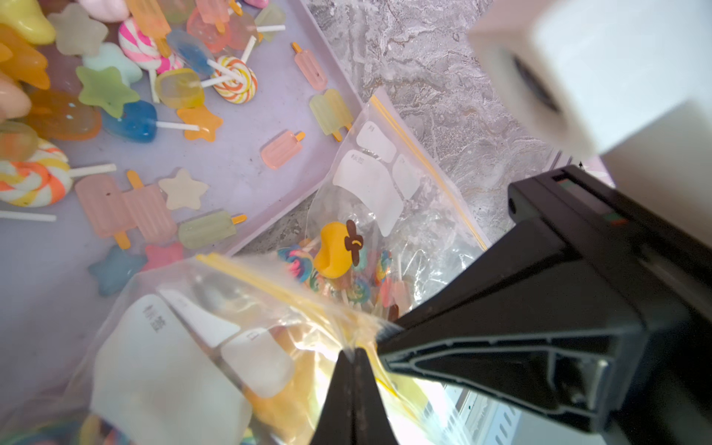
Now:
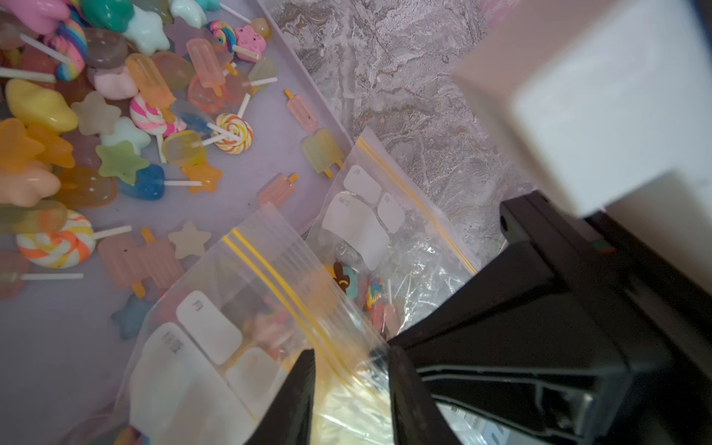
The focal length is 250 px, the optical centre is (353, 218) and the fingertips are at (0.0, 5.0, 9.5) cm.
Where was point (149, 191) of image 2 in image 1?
[138, 130]
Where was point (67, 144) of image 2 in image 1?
[40, 56]
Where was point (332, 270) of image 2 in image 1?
[345, 228]
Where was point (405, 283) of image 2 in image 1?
[414, 260]
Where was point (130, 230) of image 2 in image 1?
[114, 169]
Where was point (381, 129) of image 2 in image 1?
[392, 98]
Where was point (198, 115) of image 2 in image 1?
[198, 47]
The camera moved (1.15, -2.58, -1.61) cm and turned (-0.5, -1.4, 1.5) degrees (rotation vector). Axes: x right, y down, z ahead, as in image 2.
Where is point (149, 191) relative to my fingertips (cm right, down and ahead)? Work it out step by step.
In image 1: (138, 130)
Lens distortion: small
With the camera's turn undone = (138, 130) rotated by (0.5, 1.4, -1.5) degrees = (146, 135)
Disparity in y = 135 - 191 = -56 px
Pixels from centre = 135 - 218 = -83 px
Depth = (focal length · move down - pixels from centre · move ahead) / disparity = (250 · (-2.58) - (-83) · (-1.61)) / (-56) = (-645 - 133.63) / (-56) = -778.63 / (-56) = 13.9 cm
Right of the camera = (x - centre x) · depth / focal length = (149 - 353) · 13.9 / 250 = -11.3 cm
Down from the camera = (y - centre y) · depth / focal length = (191 - 218) · 13.9 / 250 = -1.5 cm
Offset = (right, down, depth) - fingertips = (-11.3, -1.5, 13.9) - (0.0, 5.0, 9.5) = (-11.3, -6.5, 4.4) cm
Between the fingers? no
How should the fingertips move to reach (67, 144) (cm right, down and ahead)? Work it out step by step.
In image 1: (40, 56)
Lens distortion: small
With the camera's turn undone = (40, 56) rotated by (0.5, 1.4, -1.5) degrees = (50, 66)
Disparity in y = 66 - 144 = -78 px
Pixels from centre = 66 - 218 = -152 px
Depth = (focal length · move down - pixels from centre · move ahead) / disparity = (250 · (-2.58) - (-152) · (-1.61)) / (-78) = (-645 - 244.72) / (-78) = -889.72 / (-78) = 11.4 cm
Right of the camera ≈ -13.1 cm
Down from the camera ≈ -3.2 cm
Offset = (right, down, depth) - fingertips = (-13.1, -3.2, 11.4) - (0.0, 5.0, 9.5) = (-13.1, -8.2, 1.9) cm
Between the fingers? no
